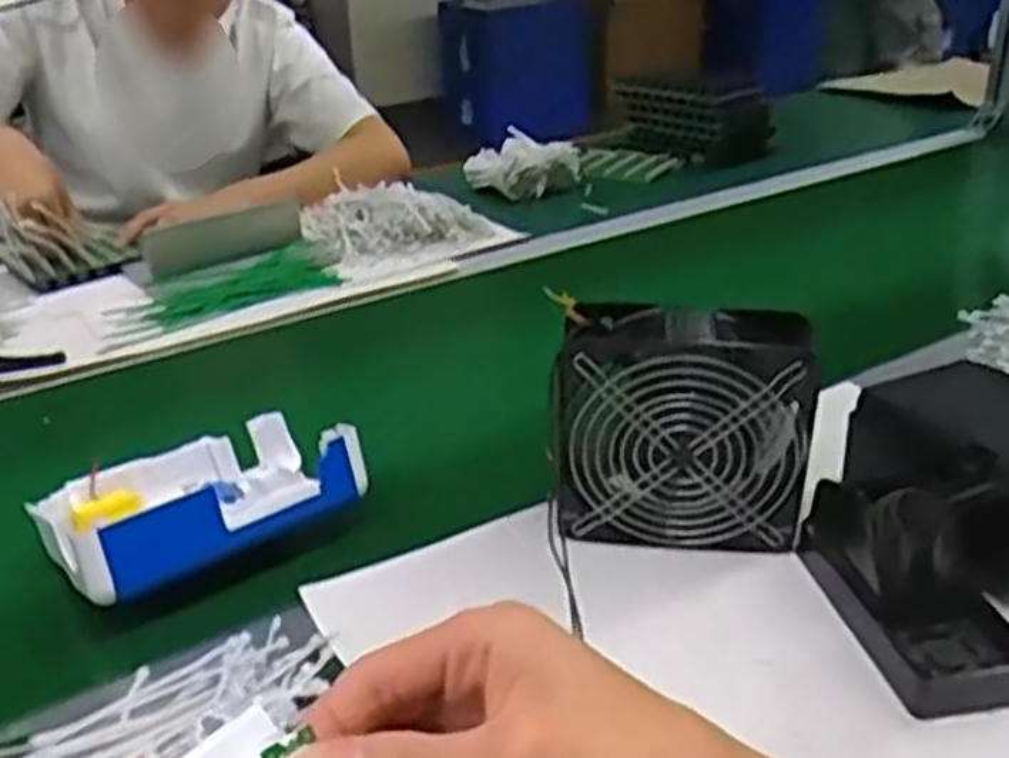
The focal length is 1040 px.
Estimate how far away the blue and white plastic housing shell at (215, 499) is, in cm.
68.8
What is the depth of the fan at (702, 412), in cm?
66.3
